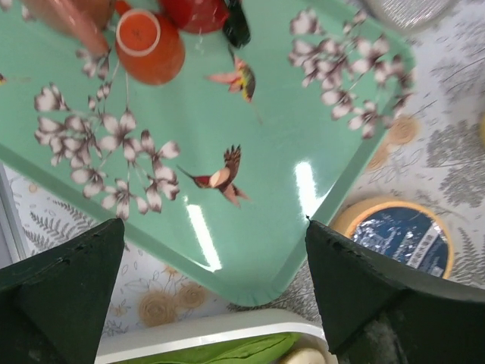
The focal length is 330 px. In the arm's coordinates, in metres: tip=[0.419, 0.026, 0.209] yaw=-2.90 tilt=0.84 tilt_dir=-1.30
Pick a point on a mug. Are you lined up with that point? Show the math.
Mug: at (150, 47)
Where the gripper would land, going straight down: (221, 197)
Gap right in the image ≈ -0.058 m
Gap up in the image ≈ 0.131 m
Image right, in the arm's axes = (cos(yaw), sin(yaw)) = (cos(-2.90), sin(-2.90)) = (-0.971, -0.239)
Image up, in the arm's axes = (-sin(yaw), cos(yaw)) = (0.239, -0.971)
Move = gap right · image right + gap up · image up = -0.058 · (-0.971, -0.239) + 0.131 · (0.239, -0.971) = (0.088, -0.113) m
Target = tip + move = (0.419, 0.026) + (0.088, -0.113) = (0.507, -0.087) m
Length of the move = √(0.088² + (-0.113)²) = 0.143 m
Lined up (within 0.02 m)? 0.143 ≥ 0.02, so no
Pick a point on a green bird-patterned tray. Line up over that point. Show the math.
Green bird-patterned tray: at (212, 163)
Where the gripper would land, going straight down: (221, 197)
Gap right in the image ≈ -0.009 m
Gap up in the image ≈ 0.035 m
Image right, in the arm's axes = (cos(yaw), sin(yaw)) = (cos(-2.90), sin(-2.90)) = (-0.971, -0.239)
Image up, in the arm's axes = (-sin(yaw), cos(yaw)) = (0.239, -0.971)
Move = gap right · image right + gap up · image up = -0.009 · (-0.971, -0.239) + 0.035 · (0.239, -0.971) = (0.017, -0.032) m
Target = tip + move = (0.419, 0.026) + (0.017, -0.032) = (0.436, -0.006) m
Length of the move = √(0.017² + (-0.032)²) = 0.036 m
Lined up already (within 0.02 m)? 0.036 ≥ 0.02, so no
